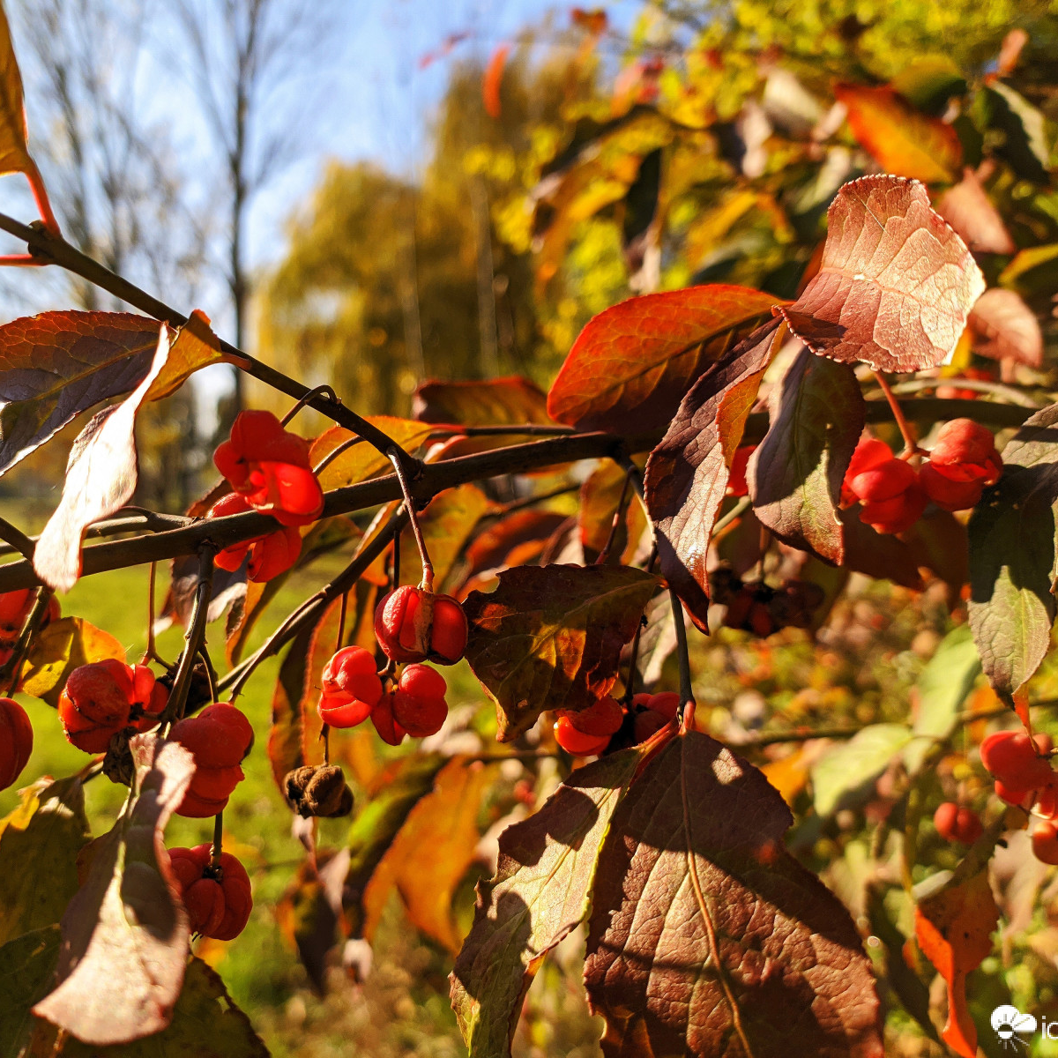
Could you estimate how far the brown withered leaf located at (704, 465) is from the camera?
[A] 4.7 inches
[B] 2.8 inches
[A] 4.7 inches
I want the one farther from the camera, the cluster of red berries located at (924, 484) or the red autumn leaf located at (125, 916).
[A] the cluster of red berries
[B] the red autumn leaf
[A] the cluster of red berries
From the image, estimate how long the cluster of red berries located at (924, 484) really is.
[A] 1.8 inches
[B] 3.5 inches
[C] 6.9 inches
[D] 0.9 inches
[D] 0.9 inches
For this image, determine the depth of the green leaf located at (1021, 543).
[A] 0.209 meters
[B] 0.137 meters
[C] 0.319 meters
[B] 0.137 meters
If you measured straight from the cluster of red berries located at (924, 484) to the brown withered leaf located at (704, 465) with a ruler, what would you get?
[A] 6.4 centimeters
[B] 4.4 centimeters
[B] 4.4 centimeters
